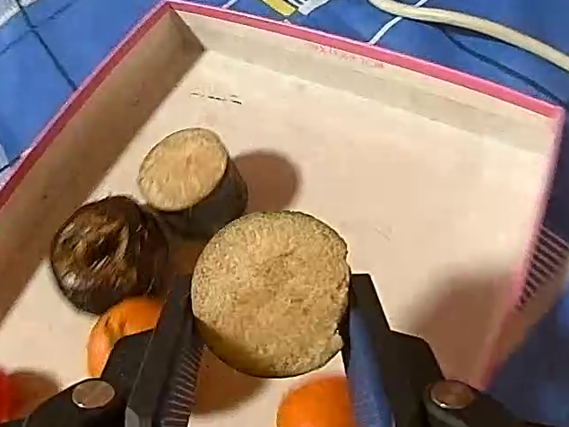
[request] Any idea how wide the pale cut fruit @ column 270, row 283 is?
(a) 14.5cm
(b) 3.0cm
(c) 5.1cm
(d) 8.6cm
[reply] (b) 3.0cm
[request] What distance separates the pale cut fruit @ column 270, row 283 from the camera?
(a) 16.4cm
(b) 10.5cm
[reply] (b) 10.5cm
